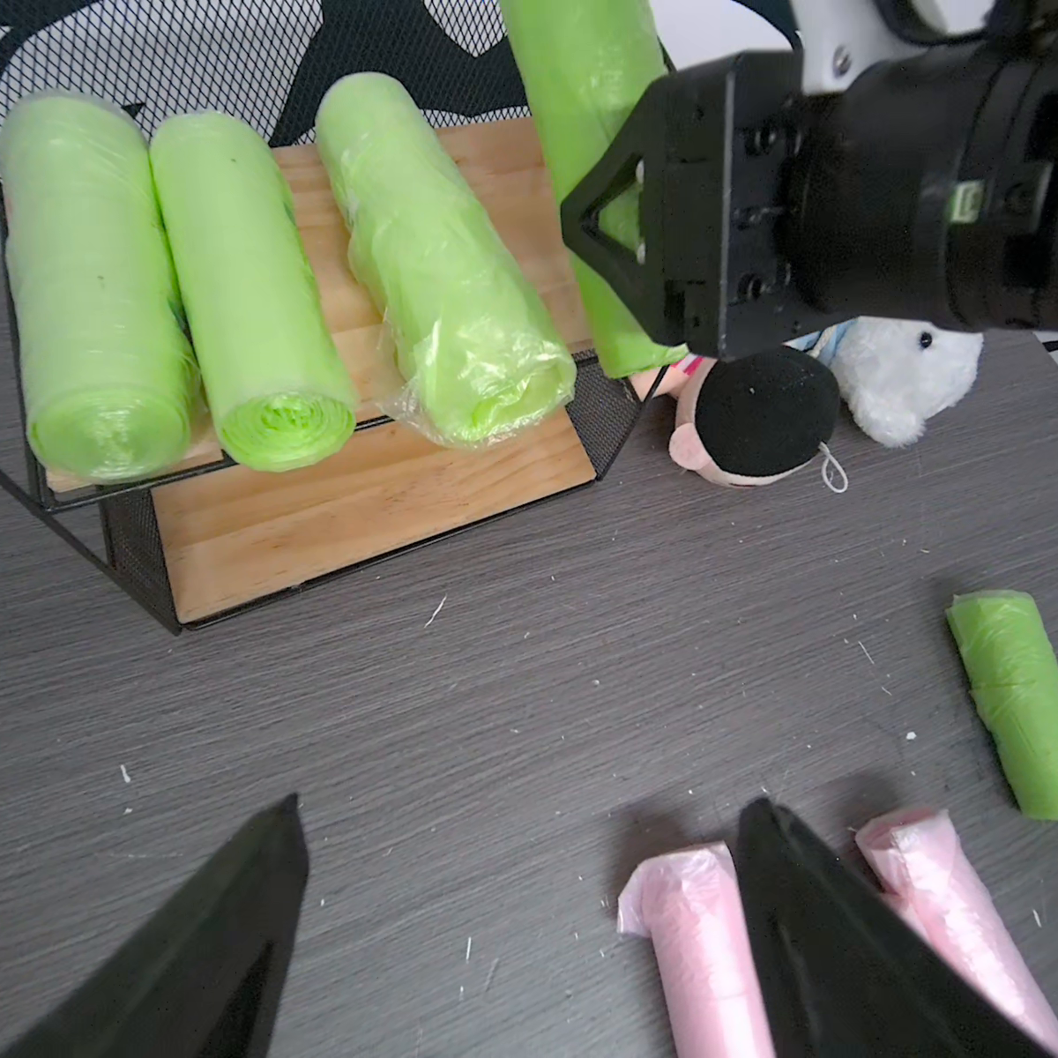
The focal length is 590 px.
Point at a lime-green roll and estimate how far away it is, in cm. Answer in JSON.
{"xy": [103, 346], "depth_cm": 18.6}
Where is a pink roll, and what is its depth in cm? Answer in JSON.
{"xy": [680, 901], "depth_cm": 30.3}
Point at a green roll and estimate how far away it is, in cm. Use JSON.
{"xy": [1020, 696], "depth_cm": 39.2}
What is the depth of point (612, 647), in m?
0.397
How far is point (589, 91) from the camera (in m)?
0.215
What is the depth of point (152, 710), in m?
0.336
